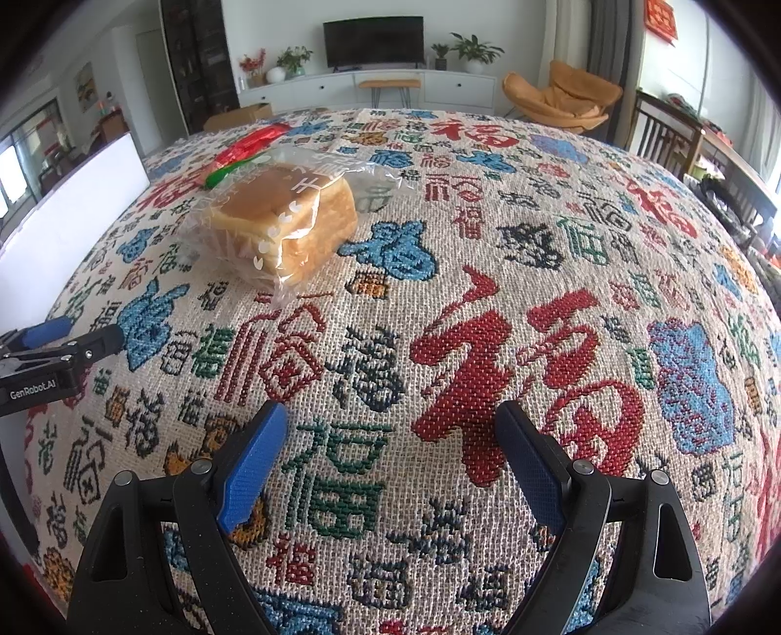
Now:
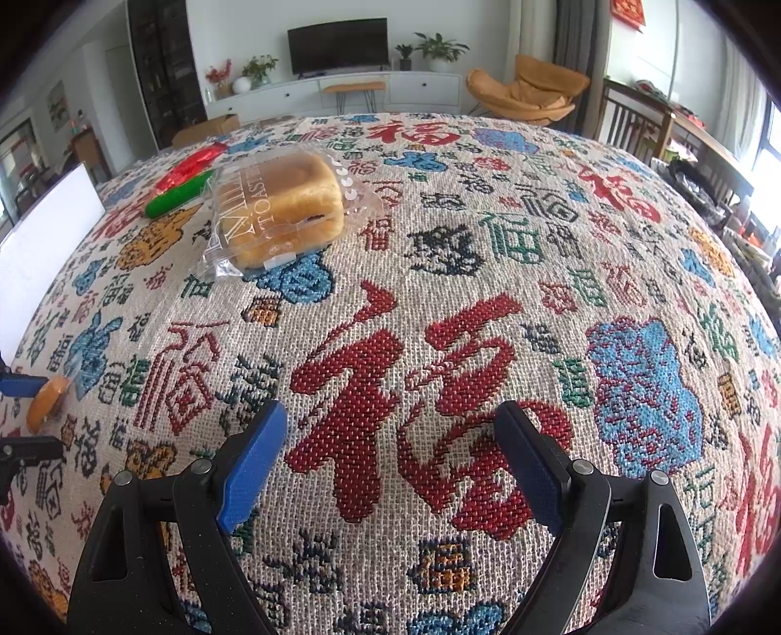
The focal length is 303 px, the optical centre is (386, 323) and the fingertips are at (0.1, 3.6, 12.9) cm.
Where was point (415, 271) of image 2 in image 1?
[509, 261]
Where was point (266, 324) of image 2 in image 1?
[374, 296]
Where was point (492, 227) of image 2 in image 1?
[568, 229]
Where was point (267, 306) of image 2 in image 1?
[372, 280]
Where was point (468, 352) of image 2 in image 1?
[563, 336]
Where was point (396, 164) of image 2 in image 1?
[468, 162]
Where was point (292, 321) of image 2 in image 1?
[402, 295]
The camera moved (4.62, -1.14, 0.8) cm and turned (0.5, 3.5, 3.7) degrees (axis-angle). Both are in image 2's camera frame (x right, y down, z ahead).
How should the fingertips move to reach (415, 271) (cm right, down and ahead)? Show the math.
In image 1: (509, 261)
Lens distortion: too large to triangulate
Estimated depth ≈ 16.9 cm
Right of the camera = (x − centre x) × depth / focal length = (415 − 386) × 16.9 / 303 = 1.6 cm
Down from the camera = (y − centre y) × depth / focal length = (271 − 323) × 16.9 / 303 = -2.9 cm
Offset = (right, down, depth) − fingertips = (1.6, -2.9, 16.9) − (0.1, 3.6, 12.9) = (1.5, -6.5, 4.0) cm
Is that point where the fingertips would close? no
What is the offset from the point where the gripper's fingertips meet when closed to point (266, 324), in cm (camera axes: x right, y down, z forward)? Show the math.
In image 1: (374, 296)
Lens distortion: too large to triangulate
Estimated depth ≈ 14.9 cm
Right of the camera ≈ -6.3 cm
Down from the camera ≈ 0.0 cm
Offset = (right, down, depth) − fingertips = (-6.3, 0.0, 14.9) − (0.1, 3.6, 12.9) = (-6.4, -3.6, 2.0) cm
Is that point where the fingertips would close? no
